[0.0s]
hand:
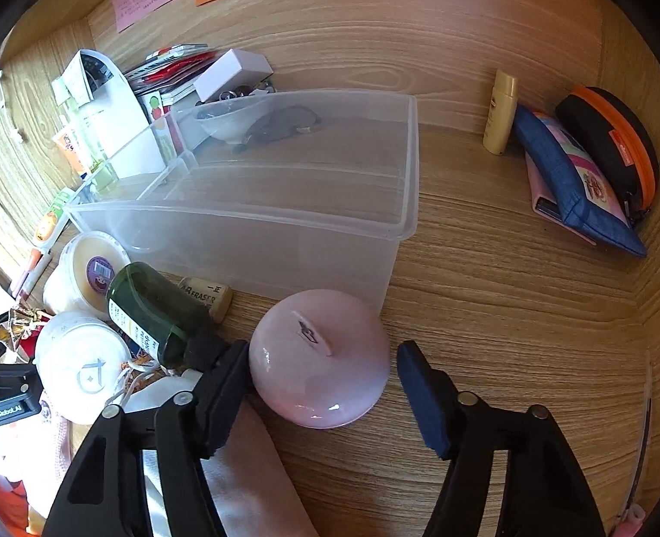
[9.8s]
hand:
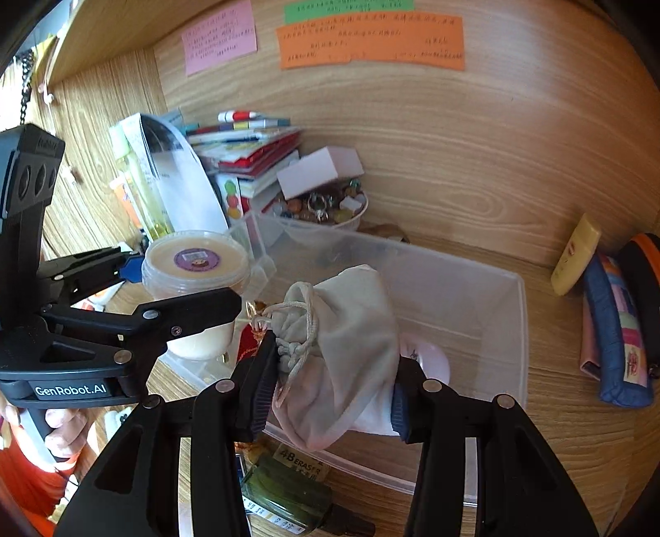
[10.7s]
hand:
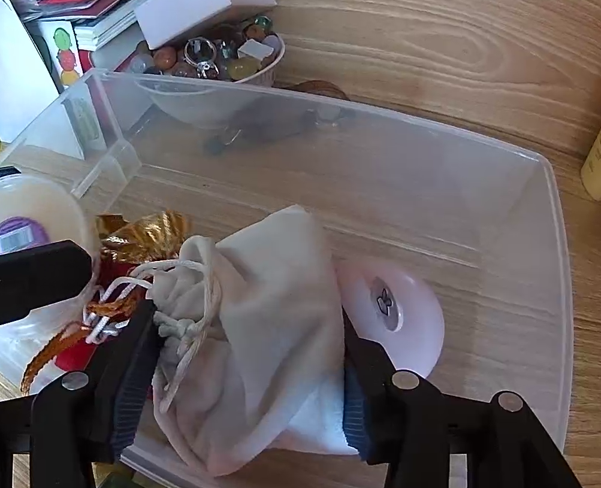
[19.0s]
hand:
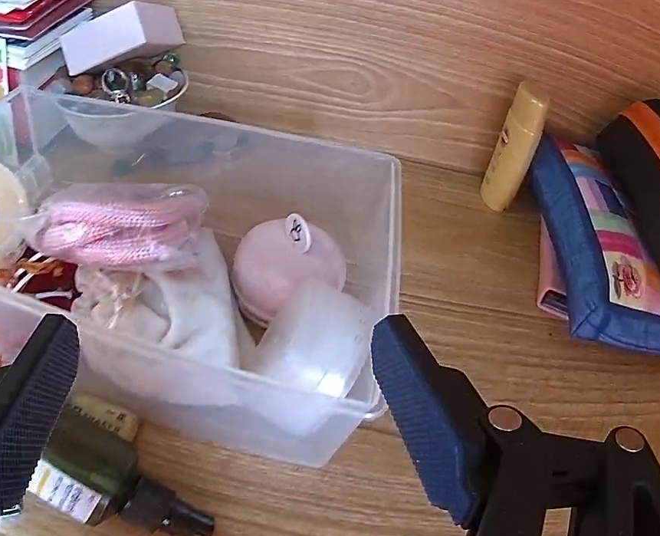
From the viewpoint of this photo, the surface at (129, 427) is 19.2 centimeters away.
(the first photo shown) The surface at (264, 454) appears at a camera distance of 8.7 centimeters.
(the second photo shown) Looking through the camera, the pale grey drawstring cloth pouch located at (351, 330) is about 9.5 centimeters away.
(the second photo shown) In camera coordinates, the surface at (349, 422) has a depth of 8.2 centimeters.
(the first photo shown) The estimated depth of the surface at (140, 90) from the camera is 20.1 centimeters.
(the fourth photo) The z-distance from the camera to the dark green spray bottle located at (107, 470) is 15.1 centimeters.
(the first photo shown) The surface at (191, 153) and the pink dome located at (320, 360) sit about 28.8 centimeters from each other.
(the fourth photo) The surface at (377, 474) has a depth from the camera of 21.2 centimeters.
